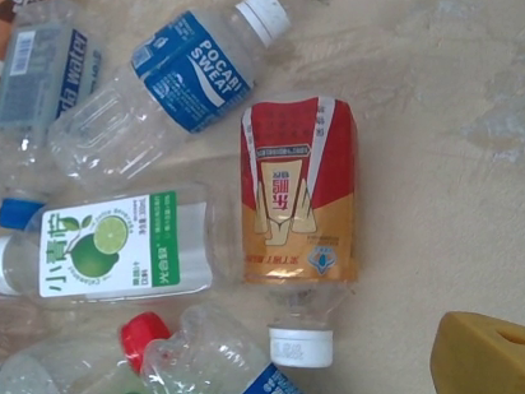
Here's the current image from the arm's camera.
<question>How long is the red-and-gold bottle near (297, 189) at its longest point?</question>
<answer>5.0 in</answer>
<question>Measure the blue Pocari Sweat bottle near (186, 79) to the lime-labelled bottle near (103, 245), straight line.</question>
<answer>4.2 in</answer>
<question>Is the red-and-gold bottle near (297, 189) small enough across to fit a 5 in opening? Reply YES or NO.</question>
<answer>YES</answer>
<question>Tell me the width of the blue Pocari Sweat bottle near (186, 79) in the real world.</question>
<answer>2.4 in</answer>
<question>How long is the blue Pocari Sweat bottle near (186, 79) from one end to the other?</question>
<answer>6.3 in</answer>
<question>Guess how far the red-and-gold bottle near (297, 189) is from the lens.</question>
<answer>9.3 in</answer>
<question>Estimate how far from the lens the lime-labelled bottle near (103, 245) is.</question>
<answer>11.5 in</answer>
